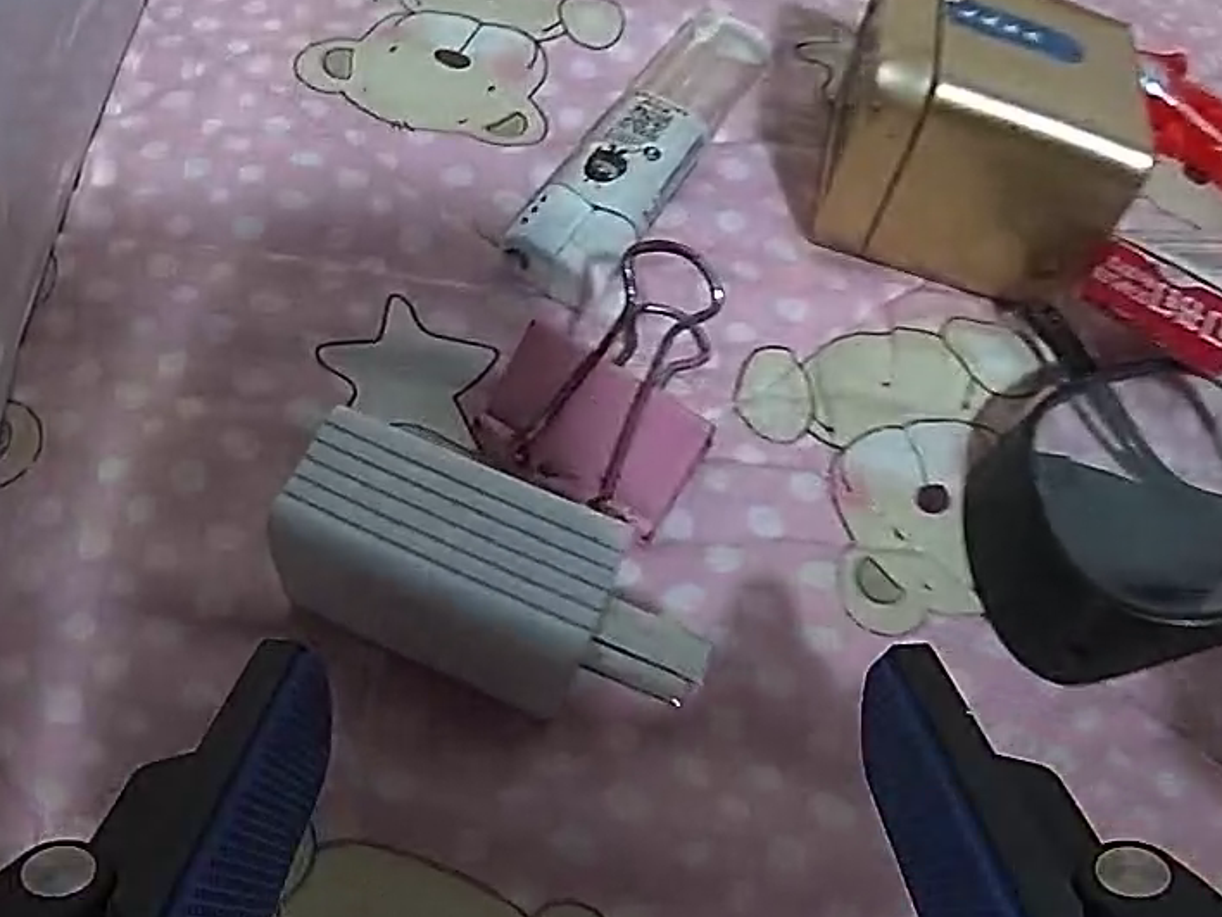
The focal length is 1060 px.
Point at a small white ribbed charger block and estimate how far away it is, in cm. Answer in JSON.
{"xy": [397, 536], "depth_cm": 12.6}
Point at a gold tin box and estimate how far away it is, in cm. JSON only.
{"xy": [991, 121], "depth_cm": 16.3}
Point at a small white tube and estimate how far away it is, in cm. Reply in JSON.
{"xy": [617, 177], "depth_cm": 18.8}
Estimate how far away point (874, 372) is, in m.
0.18
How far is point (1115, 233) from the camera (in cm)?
17.3
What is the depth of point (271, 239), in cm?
18.2
